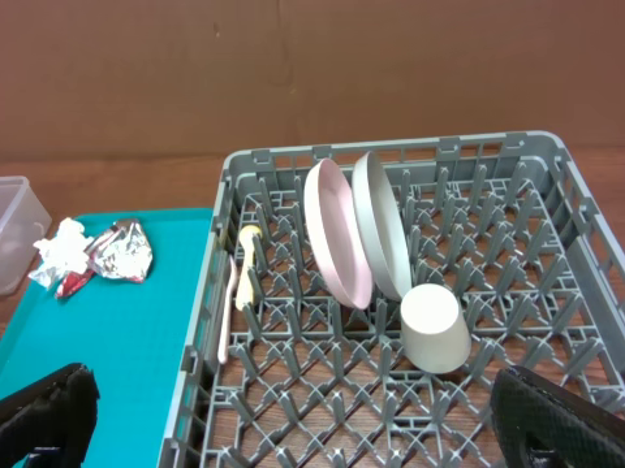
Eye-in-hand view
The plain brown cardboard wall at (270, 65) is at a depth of 26.3 inches.
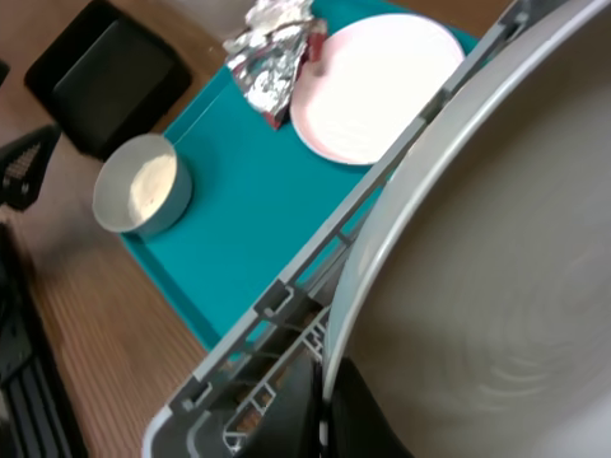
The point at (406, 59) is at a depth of 17.5 inches.
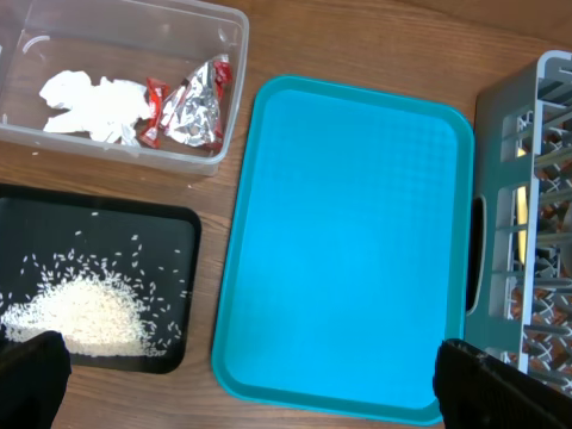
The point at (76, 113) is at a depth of 18.0 inches.
